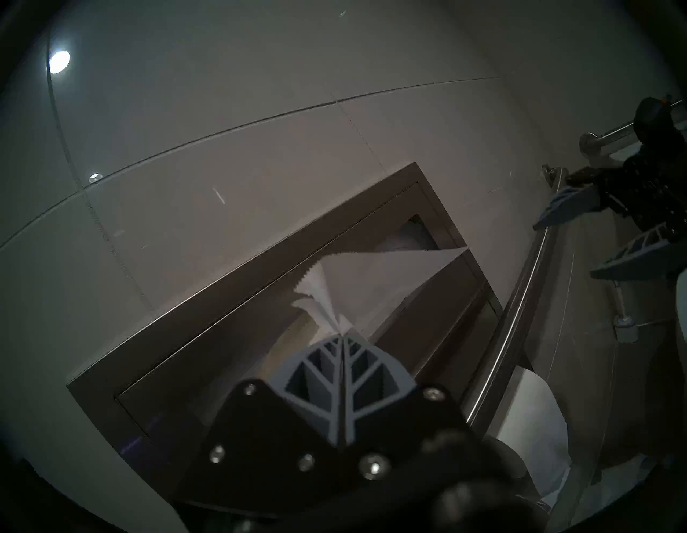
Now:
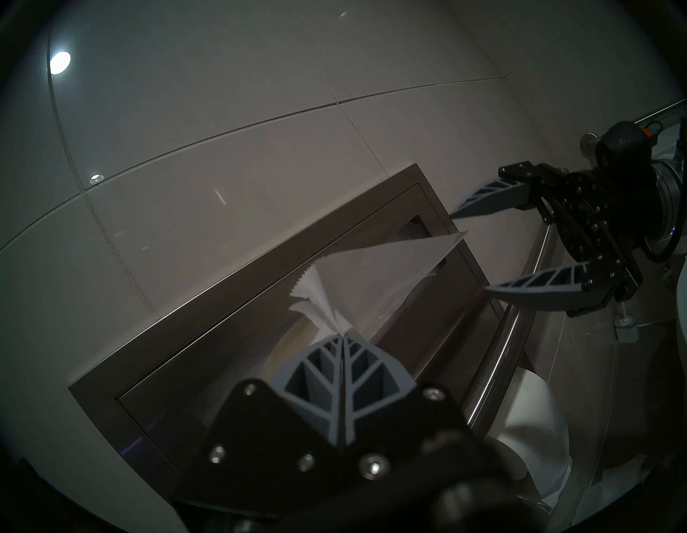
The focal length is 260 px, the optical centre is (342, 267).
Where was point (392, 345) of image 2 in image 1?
[391, 345]
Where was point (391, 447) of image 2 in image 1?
on the gripper
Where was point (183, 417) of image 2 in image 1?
[182, 416]
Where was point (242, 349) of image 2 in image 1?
[241, 348]
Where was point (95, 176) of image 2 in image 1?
[94, 175]
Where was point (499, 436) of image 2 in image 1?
[498, 435]
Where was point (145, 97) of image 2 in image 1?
[145, 96]
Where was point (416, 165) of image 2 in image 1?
[415, 163]
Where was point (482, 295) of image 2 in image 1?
[481, 294]
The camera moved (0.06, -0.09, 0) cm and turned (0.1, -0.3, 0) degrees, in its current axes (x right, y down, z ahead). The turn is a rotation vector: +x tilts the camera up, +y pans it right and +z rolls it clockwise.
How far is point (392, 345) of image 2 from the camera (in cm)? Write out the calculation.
Match in image 1: (391, 345)
Lens distortion: small
Without the rotation = (391, 345) rotated by (-0.1, 0.3, 0) degrees = (392, 346)
Disparity in y = 346 − 345 = 1 px, too small to triangulate
Depth ≈ 27.3 cm
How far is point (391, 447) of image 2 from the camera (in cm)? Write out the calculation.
Match in image 1: it moves with the camera, so can't triangulate
Depth ≈ 5.8 cm
